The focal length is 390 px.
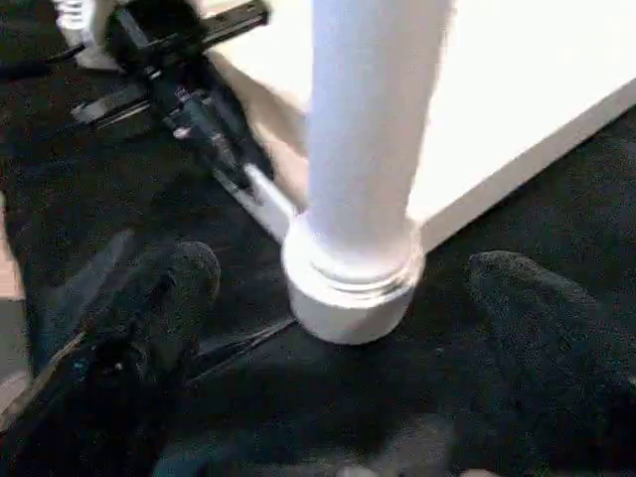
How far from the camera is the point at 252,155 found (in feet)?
0.667

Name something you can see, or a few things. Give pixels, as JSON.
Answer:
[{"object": "socket", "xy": [347, 287]}]
